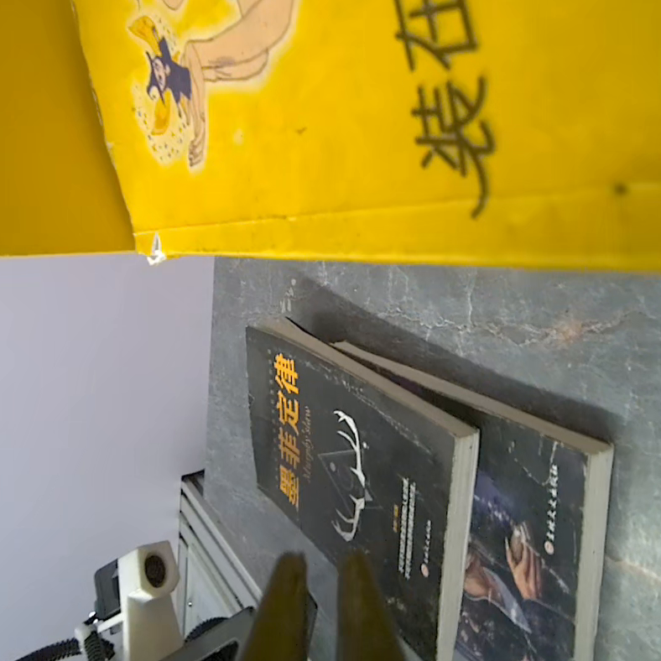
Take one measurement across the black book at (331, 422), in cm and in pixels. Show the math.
Real size: about 21.9 cm
Endpoints: (246, 332), (465, 562)
Size in pixels = sqrt((465 - 246)^2 + (562 - 332)^2) = 318 px
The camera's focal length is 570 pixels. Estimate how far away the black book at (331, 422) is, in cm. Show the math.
Depth = focal length * real size / size in pixels = 570 * 21.9 / 318 = 39.3 cm
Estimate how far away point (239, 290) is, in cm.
57.0
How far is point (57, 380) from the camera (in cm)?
59.7
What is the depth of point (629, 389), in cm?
25.7
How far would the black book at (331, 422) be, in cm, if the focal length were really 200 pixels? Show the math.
Depth = focal length * real size / size in pixels = 200 * 21.9 / 318 = 13.8 cm
